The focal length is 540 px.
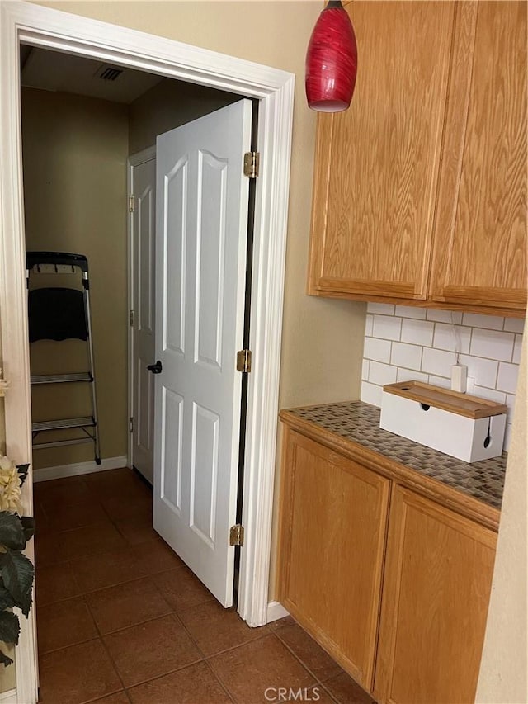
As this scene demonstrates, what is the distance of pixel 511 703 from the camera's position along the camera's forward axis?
2.50ft

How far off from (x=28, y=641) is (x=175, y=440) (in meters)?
1.09

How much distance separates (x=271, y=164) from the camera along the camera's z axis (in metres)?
1.97

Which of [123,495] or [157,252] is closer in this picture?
[157,252]

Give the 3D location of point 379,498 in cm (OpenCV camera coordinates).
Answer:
(36, 46, 171)

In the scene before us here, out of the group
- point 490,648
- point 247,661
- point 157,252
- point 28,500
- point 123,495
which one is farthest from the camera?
point 123,495

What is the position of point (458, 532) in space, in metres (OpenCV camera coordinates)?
(0.52, 0.49, 1.47)

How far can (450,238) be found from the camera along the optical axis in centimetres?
158

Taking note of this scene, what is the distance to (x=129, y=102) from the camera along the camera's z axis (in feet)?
11.5

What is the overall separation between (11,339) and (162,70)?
3.16 ft

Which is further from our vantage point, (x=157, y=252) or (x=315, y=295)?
(x=157, y=252)

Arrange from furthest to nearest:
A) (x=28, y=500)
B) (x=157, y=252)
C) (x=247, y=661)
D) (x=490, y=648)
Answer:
(x=157, y=252), (x=247, y=661), (x=28, y=500), (x=490, y=648)

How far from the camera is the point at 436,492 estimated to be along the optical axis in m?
1.51

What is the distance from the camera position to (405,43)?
1.69m

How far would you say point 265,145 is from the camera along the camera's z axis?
1.97 m

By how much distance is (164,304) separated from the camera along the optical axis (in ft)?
8.79

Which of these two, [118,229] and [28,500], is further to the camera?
[118,229]

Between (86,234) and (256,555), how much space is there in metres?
2.34

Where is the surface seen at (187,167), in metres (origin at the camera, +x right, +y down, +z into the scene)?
(-0.34, -0.81, 2.40)

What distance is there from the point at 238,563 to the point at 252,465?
0.51 meters

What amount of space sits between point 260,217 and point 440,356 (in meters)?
0.85

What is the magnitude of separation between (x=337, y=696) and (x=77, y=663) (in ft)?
3.12

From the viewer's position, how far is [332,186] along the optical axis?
6.56 feet
